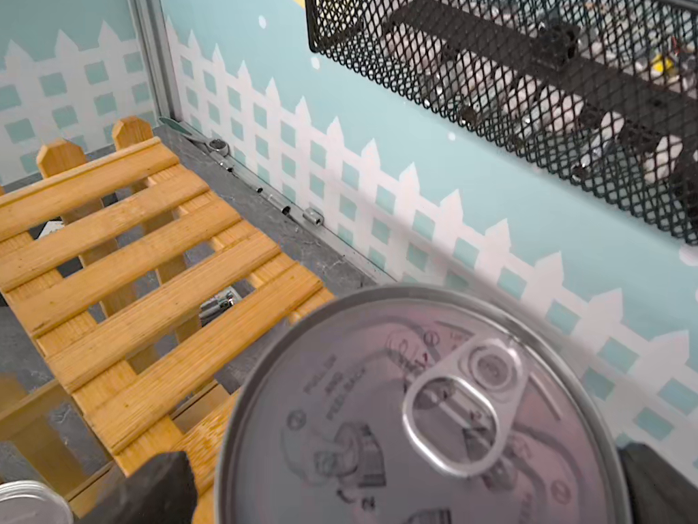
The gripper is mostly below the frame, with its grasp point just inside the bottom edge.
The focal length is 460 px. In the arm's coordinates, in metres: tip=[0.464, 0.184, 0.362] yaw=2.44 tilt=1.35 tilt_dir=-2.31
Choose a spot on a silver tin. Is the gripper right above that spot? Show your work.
Silver tin: pixel (425, 518)
Going straight down, the gripper lands at: (402, 486)
Gap right in the image ≈ 0.002 m
Gap up in the image ≈ -0.010 m
Image right, in the arm's axes = (cos(yaw), sin(yaw)) = (cos(2.44), sin(2.44)) = (-0.764, 0.645)
Image up, in the arm's axes = (-sin(yaw), cos(yaw)) = (-0.645, -0.764)
Move = gap right × image right + gap up × image up = 0.002 × (-0.764, 0.645) + (-0.010) × (-0.645, -0.764) = (0.005, 0.009) m
Goal = tip + move = (0.464, 0.184) + (0.005, 0.009) = (0.469, 0.193) m
Length of the move = √(0.005² + 0.009²) = 0.010 m
Lined up (within 0.02 m)? 0.010 < 0.02, so yes
